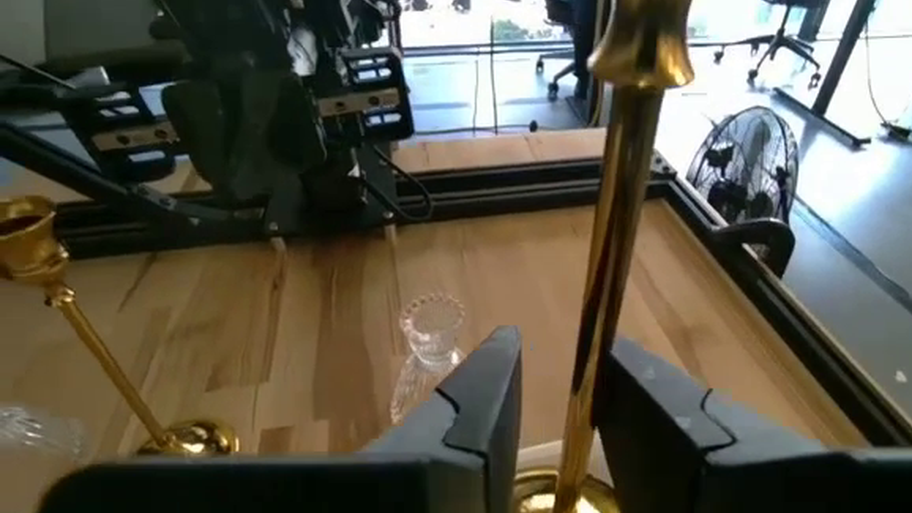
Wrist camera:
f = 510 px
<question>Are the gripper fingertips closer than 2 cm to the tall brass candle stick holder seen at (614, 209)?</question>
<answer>No.</answer>
